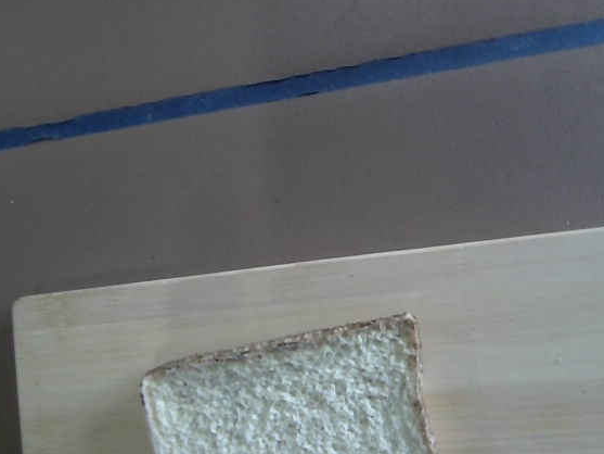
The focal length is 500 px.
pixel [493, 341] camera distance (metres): 0.188
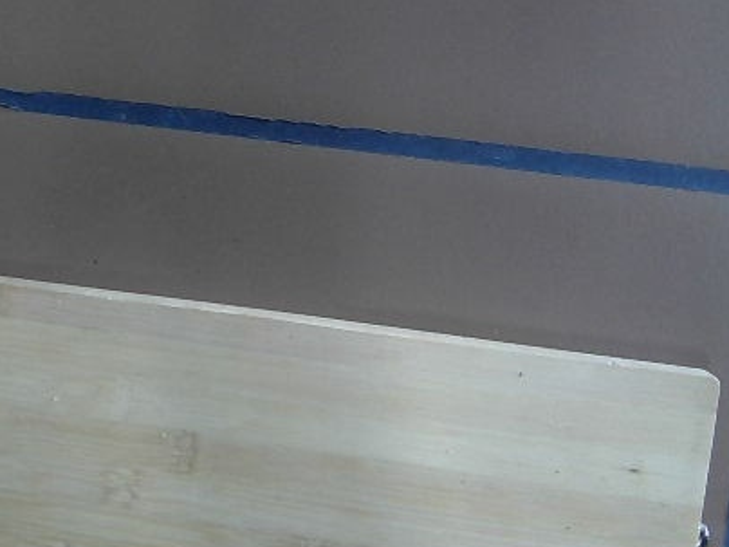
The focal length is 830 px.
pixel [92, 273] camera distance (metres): 0.370
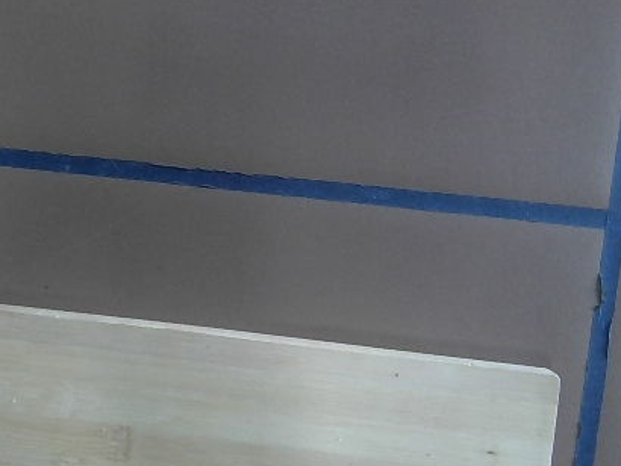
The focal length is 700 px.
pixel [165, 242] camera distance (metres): 0.370
